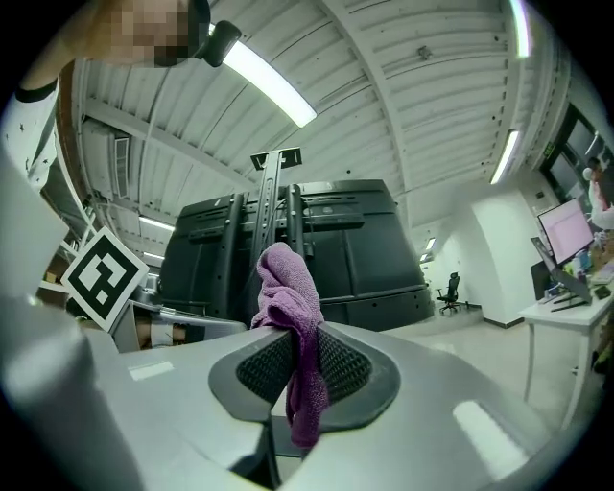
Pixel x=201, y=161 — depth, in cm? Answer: 139.5 centimetres
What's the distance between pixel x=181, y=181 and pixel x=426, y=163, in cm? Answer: 390.2 centimetres
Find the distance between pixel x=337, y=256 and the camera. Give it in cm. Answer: 50.1 centimetres
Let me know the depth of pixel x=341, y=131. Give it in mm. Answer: 1433 millimetres
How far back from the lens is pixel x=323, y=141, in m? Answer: 1.550 metres
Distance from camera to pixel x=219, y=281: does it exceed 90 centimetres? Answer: no
